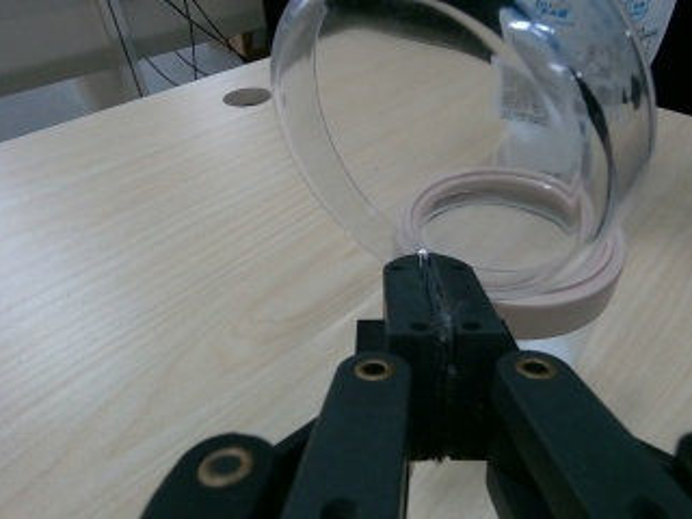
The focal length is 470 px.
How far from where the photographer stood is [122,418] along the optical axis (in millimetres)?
217

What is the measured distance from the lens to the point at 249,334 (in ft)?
0.818

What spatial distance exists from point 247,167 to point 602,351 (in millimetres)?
284

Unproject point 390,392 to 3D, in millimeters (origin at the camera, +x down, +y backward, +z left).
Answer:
(20, -69, -7)

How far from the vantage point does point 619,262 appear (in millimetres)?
142

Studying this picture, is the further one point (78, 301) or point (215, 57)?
point (215, 57)

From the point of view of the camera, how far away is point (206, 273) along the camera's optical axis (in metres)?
0.286

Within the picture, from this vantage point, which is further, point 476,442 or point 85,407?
point 85,407

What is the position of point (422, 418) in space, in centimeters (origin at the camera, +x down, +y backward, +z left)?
(2.8, -8.2, -1.4)

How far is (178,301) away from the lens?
269 millimetres

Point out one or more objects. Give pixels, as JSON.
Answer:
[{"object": "clear lid", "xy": [383, 120]}]

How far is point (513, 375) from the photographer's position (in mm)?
71

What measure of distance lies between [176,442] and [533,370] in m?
0.178

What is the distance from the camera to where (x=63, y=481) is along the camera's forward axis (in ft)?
0.646

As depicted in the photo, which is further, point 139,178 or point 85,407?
point 139,178

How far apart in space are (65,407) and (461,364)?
8.27 inches

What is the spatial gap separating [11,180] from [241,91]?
0.727 ft

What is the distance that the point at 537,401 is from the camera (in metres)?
0.065
